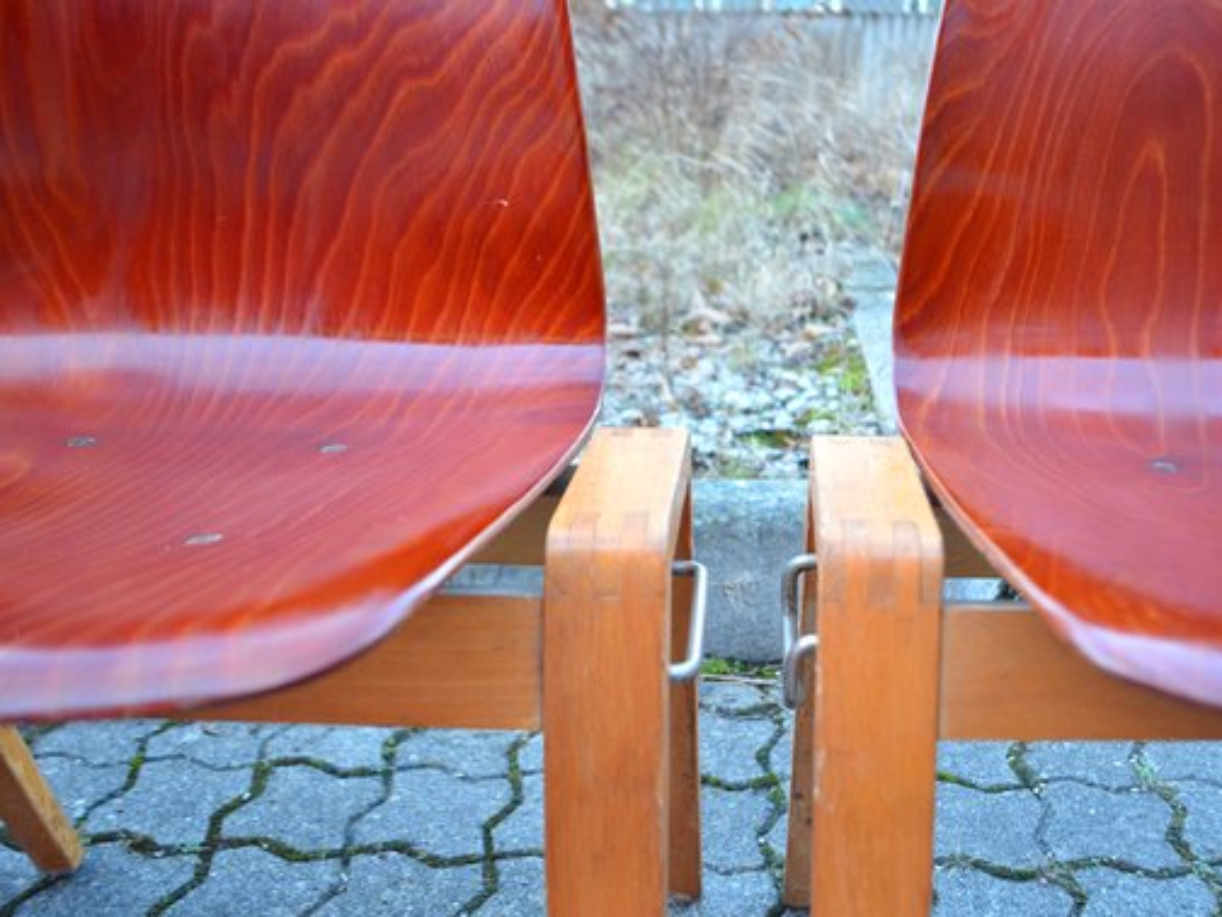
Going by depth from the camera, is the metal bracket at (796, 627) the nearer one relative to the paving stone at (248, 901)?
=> Yes.
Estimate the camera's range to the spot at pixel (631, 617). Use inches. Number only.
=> 45
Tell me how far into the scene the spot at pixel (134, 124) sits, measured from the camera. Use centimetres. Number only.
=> 141
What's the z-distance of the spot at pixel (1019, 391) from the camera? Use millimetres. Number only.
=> 1383
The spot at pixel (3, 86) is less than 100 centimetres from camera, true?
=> No.
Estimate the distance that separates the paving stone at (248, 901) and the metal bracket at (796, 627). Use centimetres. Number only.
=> 61
